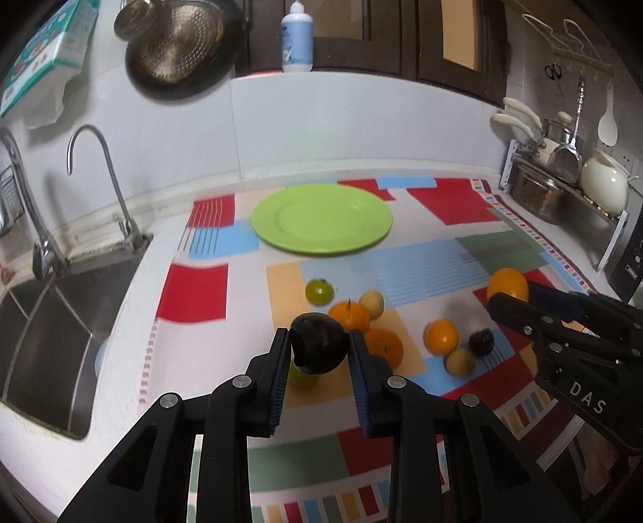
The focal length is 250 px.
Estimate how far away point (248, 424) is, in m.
0.063
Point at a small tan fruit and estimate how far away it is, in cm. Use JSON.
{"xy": [371, 304], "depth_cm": 22.7}
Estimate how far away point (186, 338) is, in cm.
22.0
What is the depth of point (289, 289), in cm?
27.5
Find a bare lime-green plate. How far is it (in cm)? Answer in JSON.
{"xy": [322, 218], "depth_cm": 38.4}
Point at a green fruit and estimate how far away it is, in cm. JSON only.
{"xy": [318, 291], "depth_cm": 24.3}
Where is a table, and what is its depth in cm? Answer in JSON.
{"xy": [121, 354], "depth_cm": 19.8}
